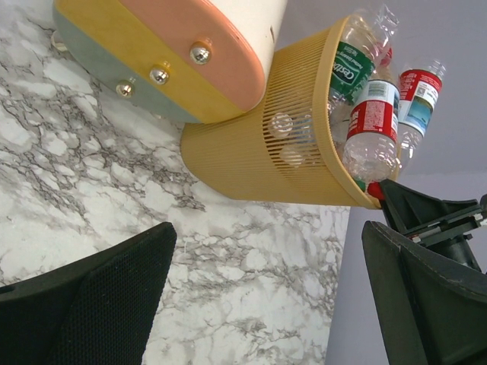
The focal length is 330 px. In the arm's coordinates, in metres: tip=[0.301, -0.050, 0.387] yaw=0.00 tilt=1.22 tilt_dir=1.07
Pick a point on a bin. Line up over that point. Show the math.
Bin: at (237, 157)
Going straight down, the gripper lands at: (13, 223)
Offset right in the picture ≈ 0.227 m
Offset up in the picture ≈ 0.094 m
Picture right, in the arm's axes = (cos(yaw), sin(yaw)) = (cos(0.00), sin(0.00)) = (1.000, 0.000)
Picture up, in the arm's axes = (-sin(yaw), cos(yaw)) = (0.000, 1.000)
Move = offset right * picture right + offset up * picture up = 0.227 * (1.000, 0.000) + 0.094 * (0.000, 1.000) = (0.227, 0.094) m
Goal = tip + move = (0.301, -0.050) + (0.227, 0.094) = (0.528, 0.044) m
Length of the move = sqrt(0.227^2 + 0.094^2) = 0.246 m
Lined up before the move (within 0.02 m)? 0.246 >= 0.02, so no
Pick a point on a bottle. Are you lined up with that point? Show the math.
Bottle: at (422, 76)
Going straight down, the gripper lands at: (13, 223)
Offset right in the picture ≈ 0.365 m
Offset up in the picture ≈ 0.205 m
Picture right, in the arm's axes = (cos(yaw), sin(yaw)) = (cos(0.00), sin(0.00)) = (1.000, 0.000)
Picture up, in the arm's axes = (-sin(yaw), cos(yaw)) = (0.000, 1.000)
Move = offset right * picture right + offset up * picture up = 0.365 * (1.000, 0.000) + 0.205 * (0.000, 1.000) = (0.365, 0.205) m
Goal = tip + move = (0.301, -0.050) + (0.365, 0.205) = (0.666, 0.155) m
Length of the move = sqrt(0.365^2 + 0.205^2) = 0.419 m
Lined up (within 0.02 m)? 0.419 >= 0.02, so no
